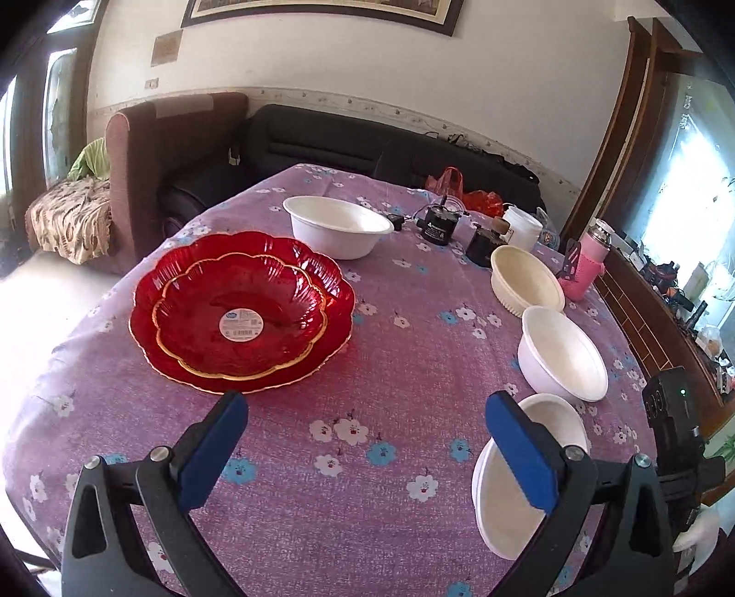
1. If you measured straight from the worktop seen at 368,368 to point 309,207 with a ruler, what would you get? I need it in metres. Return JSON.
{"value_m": 0.259}
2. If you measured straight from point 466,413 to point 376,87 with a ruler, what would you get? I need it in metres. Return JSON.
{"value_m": 1.777}
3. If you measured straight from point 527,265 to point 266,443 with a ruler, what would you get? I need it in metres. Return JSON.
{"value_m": 0.470}
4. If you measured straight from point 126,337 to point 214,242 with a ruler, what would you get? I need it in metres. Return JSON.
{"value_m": 0.141}
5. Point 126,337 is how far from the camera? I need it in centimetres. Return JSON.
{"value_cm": 19.2}
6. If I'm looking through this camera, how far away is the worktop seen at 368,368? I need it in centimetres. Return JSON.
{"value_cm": 25.9}
